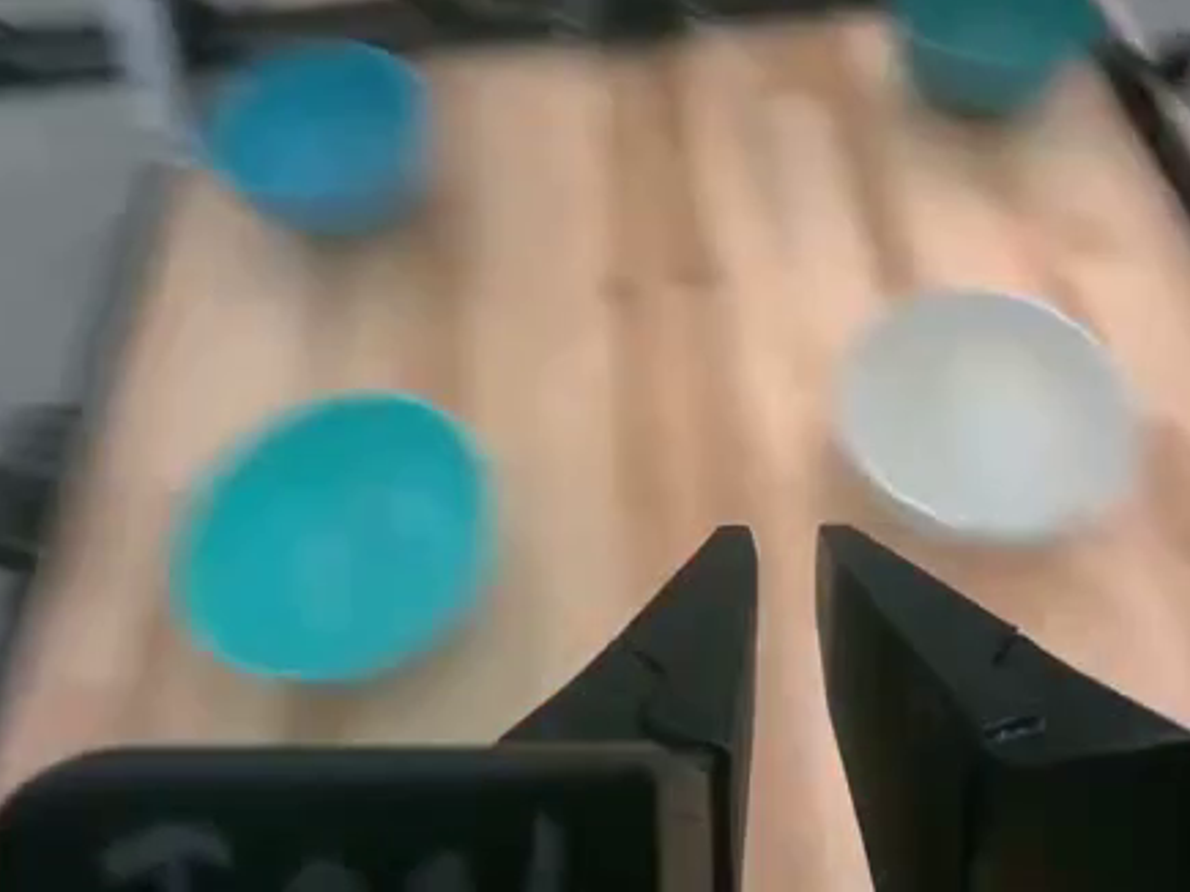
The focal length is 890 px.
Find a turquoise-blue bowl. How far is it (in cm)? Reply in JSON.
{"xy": [997, 12], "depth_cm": 68.8}
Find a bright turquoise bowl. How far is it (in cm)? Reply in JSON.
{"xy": [332, 554], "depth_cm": 46.7}
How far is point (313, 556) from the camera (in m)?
0.467
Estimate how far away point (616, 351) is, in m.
0.563
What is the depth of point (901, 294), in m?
0.583
